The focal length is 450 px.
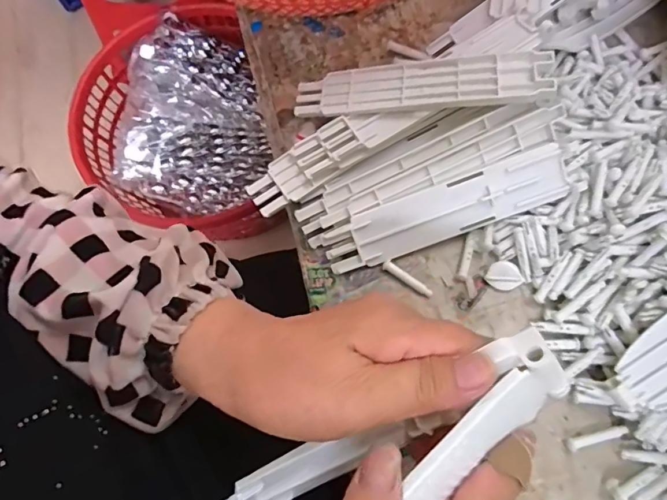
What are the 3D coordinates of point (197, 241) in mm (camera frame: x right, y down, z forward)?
(-73, -5, 245)

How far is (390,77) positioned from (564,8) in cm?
16.3

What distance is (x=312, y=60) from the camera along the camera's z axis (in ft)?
1.28

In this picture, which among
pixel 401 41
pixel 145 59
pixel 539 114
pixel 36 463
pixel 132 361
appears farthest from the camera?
pixel 145 59

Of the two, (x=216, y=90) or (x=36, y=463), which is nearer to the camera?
(x=36, y=463)

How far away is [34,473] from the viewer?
0.16 meters

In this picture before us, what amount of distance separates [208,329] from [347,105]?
0.21 metres

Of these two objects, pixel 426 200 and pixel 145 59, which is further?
pixel 145 59

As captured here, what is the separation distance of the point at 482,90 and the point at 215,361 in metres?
0.25

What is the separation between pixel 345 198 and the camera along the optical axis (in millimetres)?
323

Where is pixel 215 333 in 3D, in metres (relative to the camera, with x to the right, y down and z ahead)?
(-0.052, 0.037, 0.199)

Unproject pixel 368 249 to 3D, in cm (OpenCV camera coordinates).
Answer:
(2.5, 0.0, 31.9)

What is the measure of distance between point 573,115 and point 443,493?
11.51 inches

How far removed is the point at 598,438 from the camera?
0.923ft

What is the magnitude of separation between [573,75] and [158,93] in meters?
0.80

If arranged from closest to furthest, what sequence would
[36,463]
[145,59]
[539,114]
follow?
[36,463] → [539,114] → [145,59]

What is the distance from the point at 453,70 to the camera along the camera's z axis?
0.33 meters

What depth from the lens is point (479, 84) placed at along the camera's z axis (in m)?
0.32

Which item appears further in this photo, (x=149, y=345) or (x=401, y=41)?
(x=401, y=41)

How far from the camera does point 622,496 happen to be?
0.27 m

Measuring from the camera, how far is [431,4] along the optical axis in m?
0.41

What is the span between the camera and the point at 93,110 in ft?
3.19
